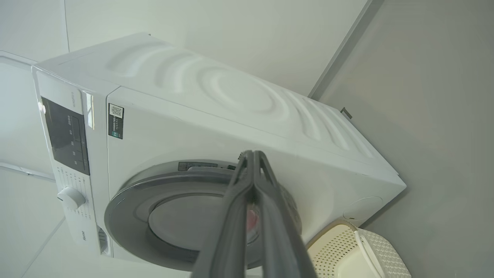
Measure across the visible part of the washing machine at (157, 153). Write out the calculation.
Real size ≈ 88.9 cm
Edges: (55, 178), (336, 110)
Size in pixels = √((336 − 55)² + (178 − 110)²) = 289 px
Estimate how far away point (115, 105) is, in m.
0.29
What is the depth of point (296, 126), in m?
0.48
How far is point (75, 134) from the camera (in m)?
0.32
